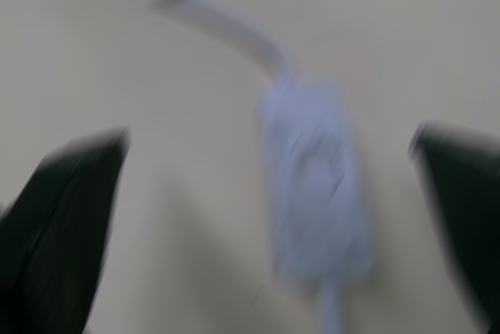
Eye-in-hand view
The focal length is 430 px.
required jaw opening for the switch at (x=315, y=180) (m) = 0.012
